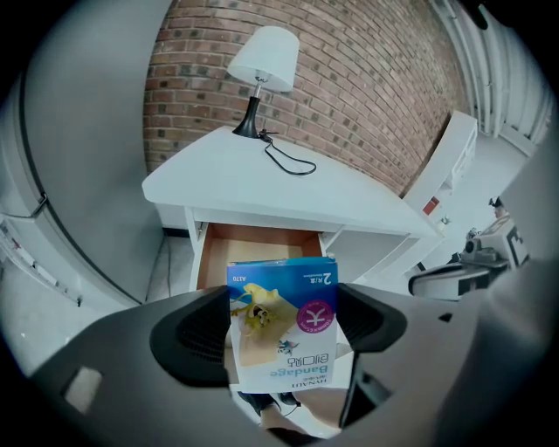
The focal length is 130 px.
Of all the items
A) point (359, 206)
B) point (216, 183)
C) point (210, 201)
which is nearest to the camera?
point (210, 201)

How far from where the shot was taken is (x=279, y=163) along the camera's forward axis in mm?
266

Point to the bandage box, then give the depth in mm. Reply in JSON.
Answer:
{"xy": [281, 298], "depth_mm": 86}

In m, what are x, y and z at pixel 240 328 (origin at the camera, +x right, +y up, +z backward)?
(-0.033, -0.083, -0.083)

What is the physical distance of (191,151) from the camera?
0.183 m

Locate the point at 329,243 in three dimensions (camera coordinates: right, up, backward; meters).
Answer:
(0.124, -0.057, -0.337)

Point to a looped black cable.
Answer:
(293, 163)

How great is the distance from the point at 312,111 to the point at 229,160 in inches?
24.34

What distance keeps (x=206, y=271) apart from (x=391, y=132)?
4.237 ft

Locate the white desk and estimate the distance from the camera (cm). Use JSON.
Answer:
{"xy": [263, 188], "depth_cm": 16.3}

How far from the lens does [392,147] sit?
30.24 inches

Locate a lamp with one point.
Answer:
(263, 62)

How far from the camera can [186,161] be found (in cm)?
15.3

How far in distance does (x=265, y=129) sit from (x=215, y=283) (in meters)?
0.632

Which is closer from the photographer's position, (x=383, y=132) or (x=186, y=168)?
(x=186, y=168)

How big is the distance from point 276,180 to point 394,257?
1054 millimetres

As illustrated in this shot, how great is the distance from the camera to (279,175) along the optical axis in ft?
0.692

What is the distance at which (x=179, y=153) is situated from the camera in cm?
16.4

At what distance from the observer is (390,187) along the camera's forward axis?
107.3 centimetres

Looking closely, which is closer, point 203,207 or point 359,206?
point 203,207

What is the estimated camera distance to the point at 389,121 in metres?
0.616

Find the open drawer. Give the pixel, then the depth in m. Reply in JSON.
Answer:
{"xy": [260, 249], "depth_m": 0.377}
